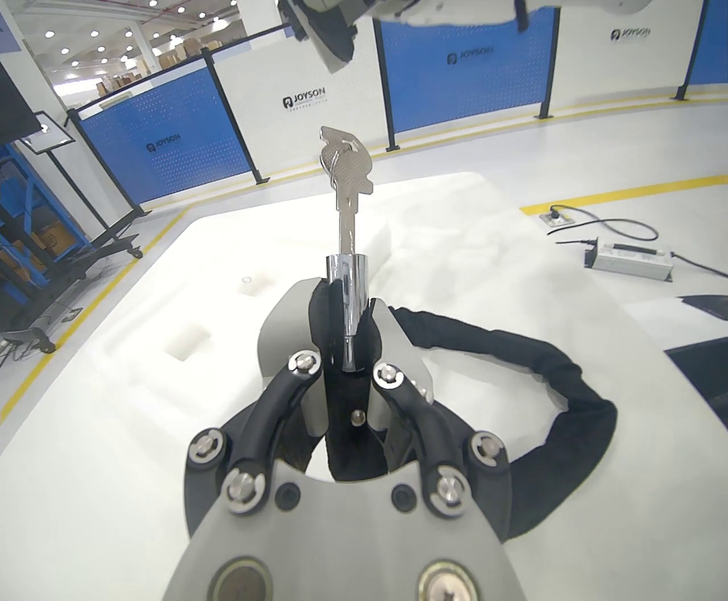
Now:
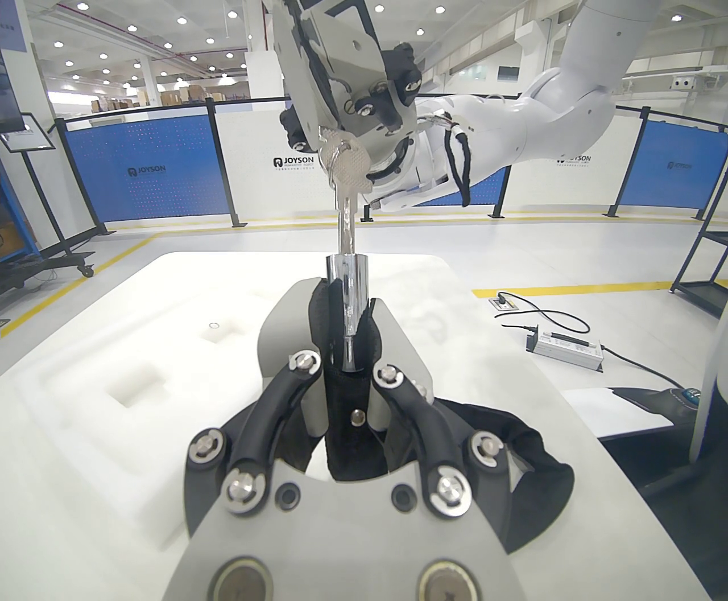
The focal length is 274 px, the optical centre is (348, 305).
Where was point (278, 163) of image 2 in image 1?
[289, 103]
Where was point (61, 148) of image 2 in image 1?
[81, 139]
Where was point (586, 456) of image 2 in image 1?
[648, 371]
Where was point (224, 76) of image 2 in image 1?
[216, 20]
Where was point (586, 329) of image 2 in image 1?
[653, 235]
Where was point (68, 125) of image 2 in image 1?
[80, 114]
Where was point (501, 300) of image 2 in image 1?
[554, 215]
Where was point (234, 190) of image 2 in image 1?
[250, 144]
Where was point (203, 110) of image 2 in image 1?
[202, 63]
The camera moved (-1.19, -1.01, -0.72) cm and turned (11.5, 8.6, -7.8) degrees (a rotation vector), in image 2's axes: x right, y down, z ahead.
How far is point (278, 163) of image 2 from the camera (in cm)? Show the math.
In image 1: (289, 103)
Lens distortion: small
Corrected for the turn = (289, 103) rotated by (-11.5, -8.6, 7.8) degrees = (277, 165)
Shift in y = 165 - 163 = 2 px, too small to triangulate
Depth by eye ≈ 265.9 cm
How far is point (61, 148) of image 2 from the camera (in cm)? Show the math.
In image 1: (81, 139)
Lens distortion: too large to triangulate
Depth by eye ≈ 239.6 cm
